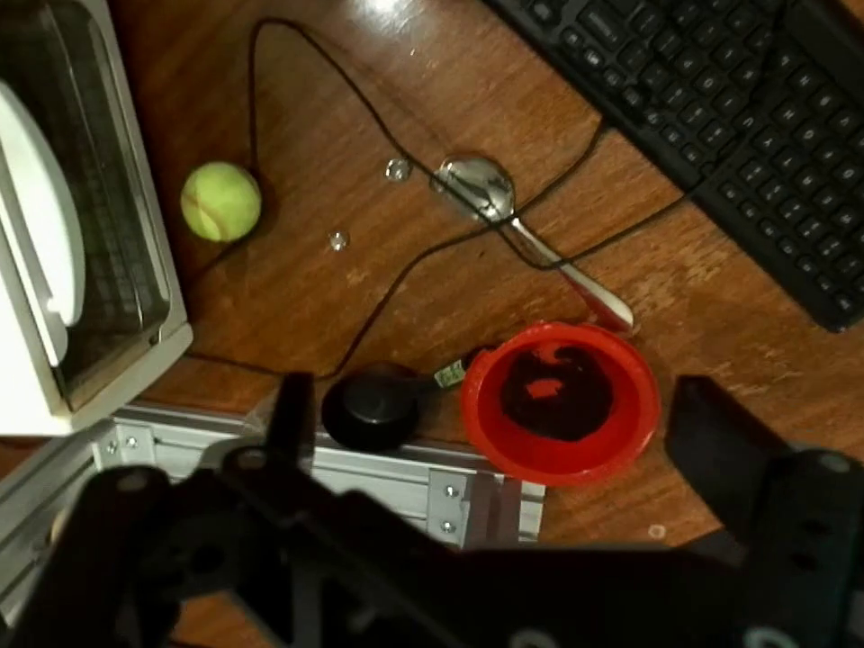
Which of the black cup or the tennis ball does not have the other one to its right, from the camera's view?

The black cup.

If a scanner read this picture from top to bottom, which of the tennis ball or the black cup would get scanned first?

The tennis ball.

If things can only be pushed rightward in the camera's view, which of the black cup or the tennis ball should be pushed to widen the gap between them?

The black cup.

